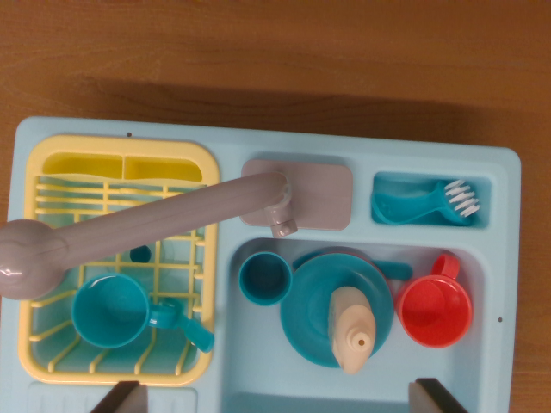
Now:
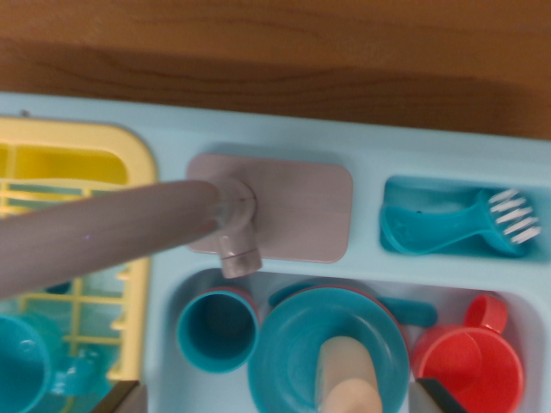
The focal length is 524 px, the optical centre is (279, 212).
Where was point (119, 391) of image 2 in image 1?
on the gripper
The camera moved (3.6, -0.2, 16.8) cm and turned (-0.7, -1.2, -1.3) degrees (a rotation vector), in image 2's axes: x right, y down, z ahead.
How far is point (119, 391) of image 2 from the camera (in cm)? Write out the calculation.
Same point in image 1: it moves with the camera, so can't triangulate
Depth ≈ 13.6 cm
